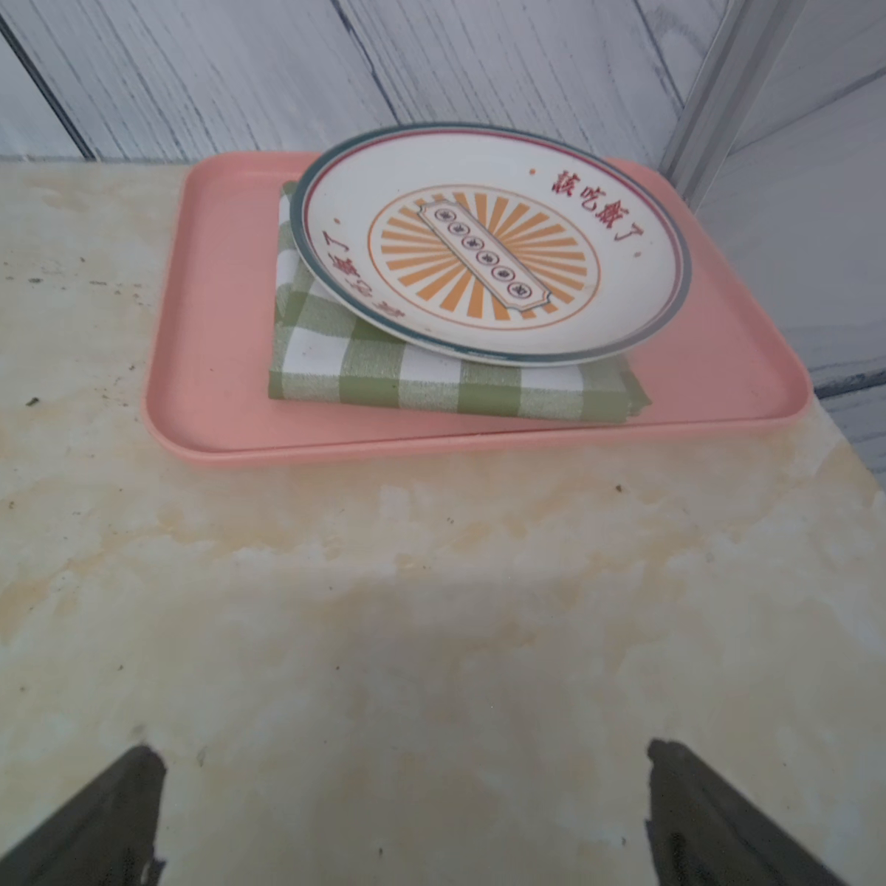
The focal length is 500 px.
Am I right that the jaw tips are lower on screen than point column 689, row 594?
yes
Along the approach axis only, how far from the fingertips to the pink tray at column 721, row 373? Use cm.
18.1 cm
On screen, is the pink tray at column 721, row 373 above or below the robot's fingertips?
above
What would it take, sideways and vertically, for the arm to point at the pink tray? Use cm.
right 15.4 cm; up 1.7 cm
